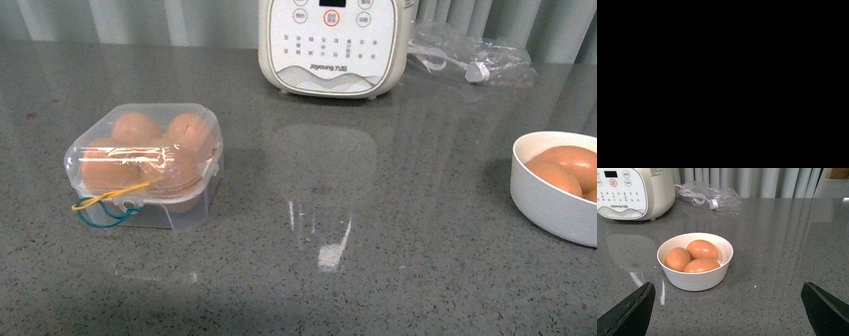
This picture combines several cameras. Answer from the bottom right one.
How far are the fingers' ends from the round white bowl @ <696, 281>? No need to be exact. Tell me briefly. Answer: Distance is 153 millimeters.
